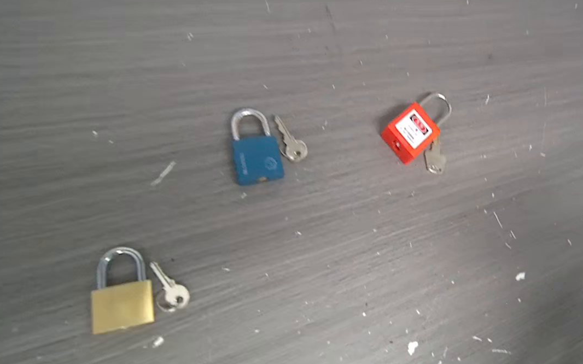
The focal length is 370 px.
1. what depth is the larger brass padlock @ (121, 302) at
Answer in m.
In this image, the depth of the larger brass padlock @ (121, 302) is roughly 0.274 m.
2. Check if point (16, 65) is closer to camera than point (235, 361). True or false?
false
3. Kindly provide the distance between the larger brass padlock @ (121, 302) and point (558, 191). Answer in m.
As the crow flies, the larger brass padlock @ (121, 302) to point (558, 191) is 0.432 m.
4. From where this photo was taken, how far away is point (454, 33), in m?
The distance between the lens and point (454, 33) is 0.423 m.
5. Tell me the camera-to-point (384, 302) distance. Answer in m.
The distance from the camera to point (384, 302) is 0.304 m.
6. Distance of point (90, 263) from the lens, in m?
The estimated depth of point (90, 263) from the camera is 0.289 m.
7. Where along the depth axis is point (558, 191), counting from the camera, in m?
The distance from the camera to point (558, 191) is 0.369 m.
